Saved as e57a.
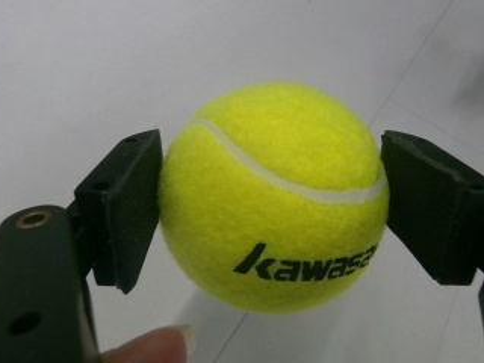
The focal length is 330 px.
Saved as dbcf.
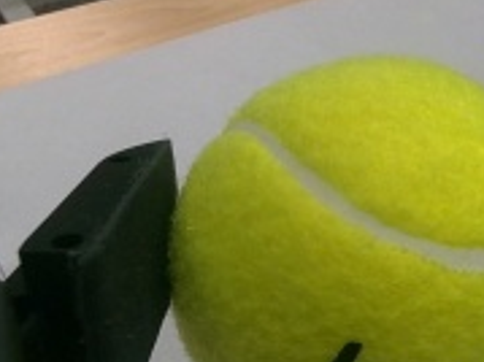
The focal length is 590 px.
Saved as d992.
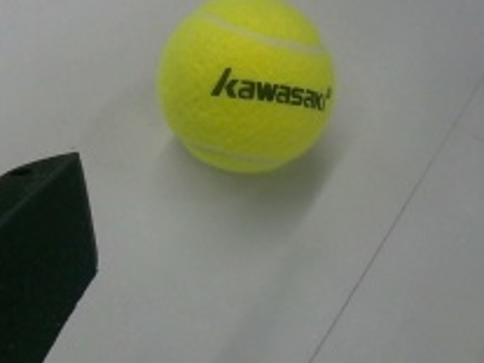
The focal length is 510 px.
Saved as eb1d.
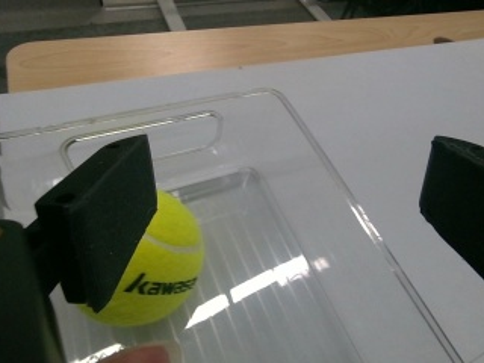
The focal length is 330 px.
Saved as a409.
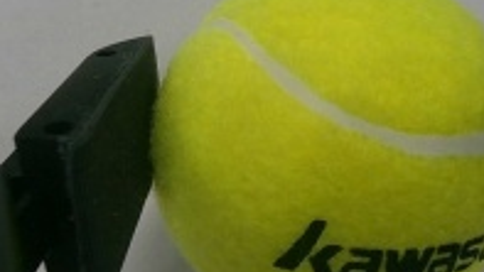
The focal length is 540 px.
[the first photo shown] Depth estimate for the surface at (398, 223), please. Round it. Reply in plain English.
From the lens, the surface at (398, 223) is about 10 centimetres away.
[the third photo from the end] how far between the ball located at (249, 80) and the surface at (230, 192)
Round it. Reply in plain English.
The vector from the ball located at (249, 80) to the surface at (230, 192) has a length of 6 centimetres.
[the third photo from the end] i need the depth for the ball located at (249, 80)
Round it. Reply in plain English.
Measured from the camera, the ball located at (249, 80) is 17 centimetres away.
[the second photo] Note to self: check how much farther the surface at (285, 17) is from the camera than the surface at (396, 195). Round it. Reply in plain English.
Along the optical axis, the surface at (285, 17) is offset behind the surface at (396, 195) by 37 centimetres.
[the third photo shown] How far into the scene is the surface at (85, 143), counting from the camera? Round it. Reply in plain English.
The distance from the camera to the surface at (85, 143) is 23 centimetres.
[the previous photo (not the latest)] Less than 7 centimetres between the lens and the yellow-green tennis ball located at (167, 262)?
nope
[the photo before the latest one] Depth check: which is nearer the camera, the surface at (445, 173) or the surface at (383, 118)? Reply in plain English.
Of the surface at (445, 173) and the surface at (383, 118), nearest the camera position is the surface at (445, 173).
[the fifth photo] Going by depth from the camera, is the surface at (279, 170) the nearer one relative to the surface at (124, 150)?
yep
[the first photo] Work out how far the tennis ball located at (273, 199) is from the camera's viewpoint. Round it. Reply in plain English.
The tennis ball located at (273, 199) has a depth from the camera of 6 centimetres.
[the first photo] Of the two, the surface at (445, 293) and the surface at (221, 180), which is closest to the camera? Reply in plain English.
Between the surface at (445, 293) and the surface at (221, 180), the one closer to the camera is the surface at (221, 180).
